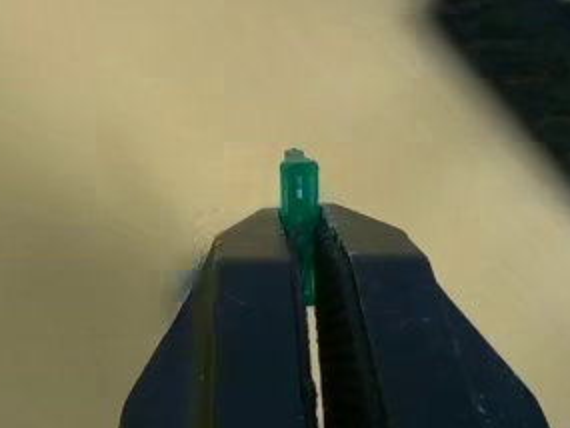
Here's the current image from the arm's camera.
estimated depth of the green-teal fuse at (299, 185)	93 millimeters
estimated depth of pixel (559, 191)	266 millimeters
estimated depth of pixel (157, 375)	67 millimeters
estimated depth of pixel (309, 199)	92 millimeters
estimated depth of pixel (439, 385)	66 millimeters
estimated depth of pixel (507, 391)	67 millimeters
